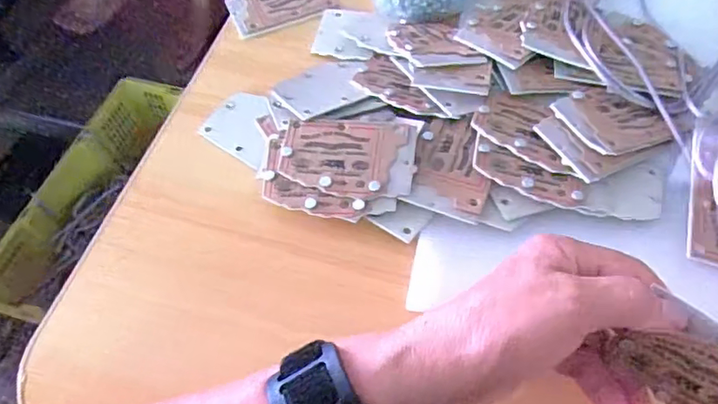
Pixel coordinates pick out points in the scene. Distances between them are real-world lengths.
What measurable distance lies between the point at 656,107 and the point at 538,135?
88mm

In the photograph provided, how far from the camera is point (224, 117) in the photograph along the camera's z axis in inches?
16.13

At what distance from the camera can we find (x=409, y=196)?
0.35 m

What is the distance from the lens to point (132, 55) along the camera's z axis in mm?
1420

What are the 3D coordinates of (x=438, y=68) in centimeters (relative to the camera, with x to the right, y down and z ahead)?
(5.4, -9.0, 38.5)

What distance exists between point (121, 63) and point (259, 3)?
3.529 feet

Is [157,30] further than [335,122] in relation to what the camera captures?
Yes

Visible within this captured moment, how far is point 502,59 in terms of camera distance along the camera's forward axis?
1.278ft

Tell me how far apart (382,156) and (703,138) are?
204 mm

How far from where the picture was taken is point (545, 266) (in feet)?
0.82

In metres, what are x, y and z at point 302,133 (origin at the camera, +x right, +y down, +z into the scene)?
(-0.036, -0.044, 0.373)

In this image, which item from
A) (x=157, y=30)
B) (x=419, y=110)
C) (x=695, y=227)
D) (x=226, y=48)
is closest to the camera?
(x=695, y=227)

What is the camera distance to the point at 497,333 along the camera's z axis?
23.4 centimetres

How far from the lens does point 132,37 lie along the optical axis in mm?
1396

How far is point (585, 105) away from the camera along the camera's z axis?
1.218ft

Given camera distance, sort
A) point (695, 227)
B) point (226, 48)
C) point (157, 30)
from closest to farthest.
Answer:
point (695, 227)
point (226, 48)
point (157, 30)

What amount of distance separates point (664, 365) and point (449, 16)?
302mm

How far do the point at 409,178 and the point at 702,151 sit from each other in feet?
0.60

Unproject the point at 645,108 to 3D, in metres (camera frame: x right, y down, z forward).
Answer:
(0.191, -0.062, 0.379)

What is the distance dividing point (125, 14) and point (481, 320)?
1360 millimetres

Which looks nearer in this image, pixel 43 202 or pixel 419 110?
pixel 419 110

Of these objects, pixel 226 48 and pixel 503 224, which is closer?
pixel 503 224

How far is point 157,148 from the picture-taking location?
40.3 cm
